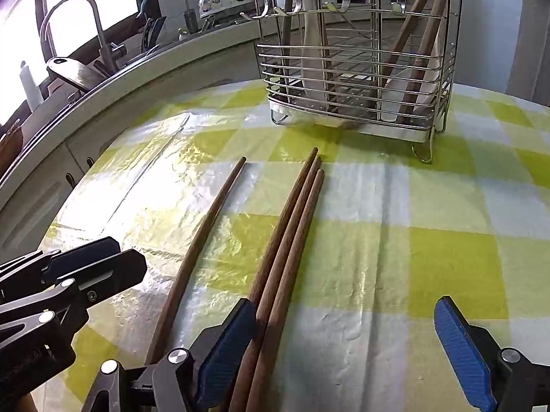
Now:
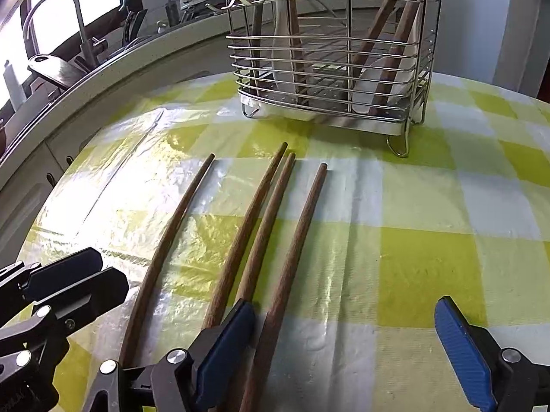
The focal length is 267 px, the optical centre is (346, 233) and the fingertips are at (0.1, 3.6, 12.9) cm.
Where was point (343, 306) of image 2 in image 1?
[376, 298]
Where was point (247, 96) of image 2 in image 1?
[276, 103]
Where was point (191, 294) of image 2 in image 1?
[227, 287]
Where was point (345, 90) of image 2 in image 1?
[373, 99]
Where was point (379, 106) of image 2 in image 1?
[405, 115]
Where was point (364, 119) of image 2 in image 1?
[391, 127]
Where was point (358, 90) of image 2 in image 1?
[386, 99]
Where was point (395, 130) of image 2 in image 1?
[420, 137]
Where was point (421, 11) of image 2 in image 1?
[444, 27]
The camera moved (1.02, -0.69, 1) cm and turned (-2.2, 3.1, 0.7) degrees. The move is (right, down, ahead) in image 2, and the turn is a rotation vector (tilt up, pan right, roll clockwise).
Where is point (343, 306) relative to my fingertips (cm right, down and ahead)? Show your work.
In image 1: (376, 298)
Lens distortion: small
Without the rotation = (376, 298) rotated by (2.2, -3.1, -0.7) degrees = (362, 287)
Disparity in x = 362 - 343 = 19 px
Pixels from centre = 362 - 346 = 16 px
Depth = (focal length · move right - pixels from centre · move ahead) / disparity = (267 · 1.02 - 16 · 1) / 19 = (272.34 - 16) / 19 = 256.34 / 19 = 13.5 cm
Right of the camera = (x - centre x) · depth / focal length = (343 - 346) · 13.5 / 267 = -0.2 cm
Down from the camera = (y - centre y) · depth / focal length = (306 - 233) · 13.5 / 267 = 3.7 cm
Offset = (right, down, depth) - fingertips = (-0.2, 3.7, 13.5) - (0.1, 3.6, 12.9) = (-0.3, 0.1, 0.6) cm
Is that point where the fingertips would close? maybe
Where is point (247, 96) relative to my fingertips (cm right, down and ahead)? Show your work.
In image 1: (276, 103)
Lens distortion: too large to triangulate
Depth ≈ 19.9 cm
Right of the camera ≈ -8.6 cm
Down from the camera ≈ -11.9 cm
Offset = (right, down, depth) - fingertips = (-8.6, -11.9, 19.9) - (0.1, 3.6, 12.9) = (-8.7, -15.5, 7.0) cm
Is that point where the fingertips would close? no
